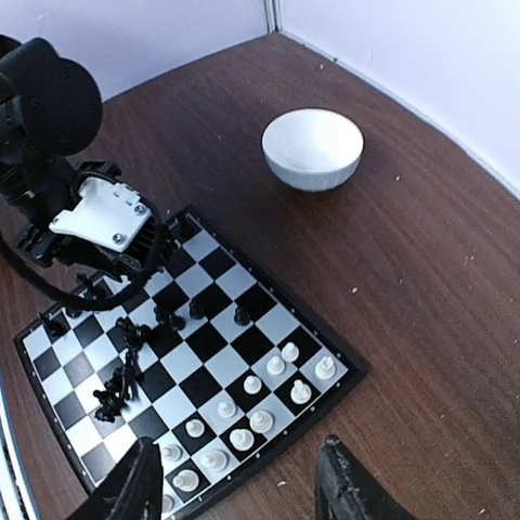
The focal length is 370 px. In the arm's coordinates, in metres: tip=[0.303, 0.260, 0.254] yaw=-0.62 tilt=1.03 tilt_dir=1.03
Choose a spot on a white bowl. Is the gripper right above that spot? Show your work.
White bowl: pixel (313, 145)
Going straight down, the gripper lands at: (272, 472)
Offset right in the image ≈ 0.083 m
Offset up in the image ≈ 0.375 m
Image right, in the arm's axes = (cos(yaw), sin(yaw)) = (cos(-0.62), sin(-0.62)) = (0.814, -0.581)
Image up, in the arm's axes = (-sin(yaw), cos(yaw)) = (0.581, 0.814)
Move = offset right * image right + offset up * image up = 0.083 * (0.814, -0.581) + 0.375 * (0.581, 0.814) = (0.285, 0.257) m
Target = tip + move = (0.303, 0.260) + (0.285, 0.257) = (0.588, 0.517) m
Distance to move = sqrt(0.285^2 + 0.257^2) = 0.384 m
Lined up (within 0.02 m)? 0.384 >= 0.02, so no
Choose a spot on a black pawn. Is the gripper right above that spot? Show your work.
Black pawn: pixel (243, 319)
Going straight down, the gripper lands at: (272, 472)
Offset right in the image ≈ -0.020 m
Offset up in the image ≈ 0.143 m
Image right, in the arm's axes = (cos(yaw), sin(yaw)) = (cos(-0.62), sin(-0.62)) = (0.814, -0.581)
Image up, in the arm's axes = (-sin(yaw), cos(yaw)) = (0.581, 0.814)
Move = offset right * image right + offset up * image up = -0.020 * (0.814, -0.581) + 0.143 * (0.581, 0.814) = (0.067, 0.128) m
Target = tip + move = (0.303, 0.260) + (0.067, 0.128) = (0.370, 0.388) m
Distance to move = sqrt(0.067^2 + 0.128^2) = 0.144 m
Lined up (within 0.02 m)? 0.144 >= 0.02, so no
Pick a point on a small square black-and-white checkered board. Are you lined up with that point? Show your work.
Small square black-and-white checkered board: pixel (195, 367)
Going straight down, the gripper lands at: (272, 472)
Offset right in the image ≈ -0.067 m
Offset up in the image ≈ 0.099 m
Image right, in the arm's axes = (cos(yaw), sin(yaw)) = (cos(-0.62), sin(-0.62)) = (0.814, -0.581)
Image up, in the arm's axes = (-sin(yaw), cos(yaw)) = (0.581, 0.814)
Move = offset right * image right + offset up * image up = -0.067 * (0.814, -0.581) + 0.099 * (0.581, 0.814) = (0.003, 0.120) m
Target = tip + move = (0.303, 0.260) + (0.003, 0.120) = (0.306, 0.380) m
Distance to move = sqrt(0.003^2 + 0.120^2) = 0.120 m
Lined up (within 0.02 m)? 0.120 >= 0.02, so no
